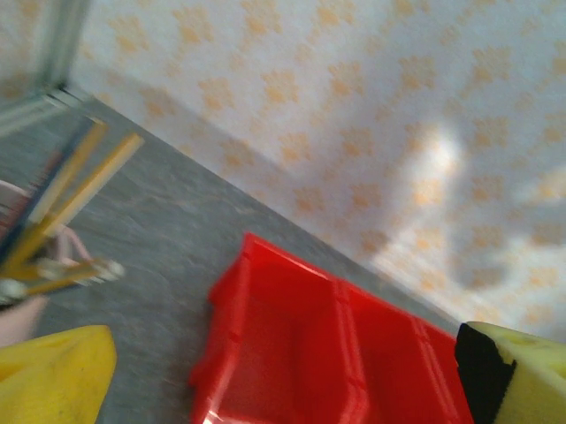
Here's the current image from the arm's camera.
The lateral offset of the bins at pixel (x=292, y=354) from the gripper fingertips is 1.1 centimetres right.
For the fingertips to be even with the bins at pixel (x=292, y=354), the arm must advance 20.3 centimetres.
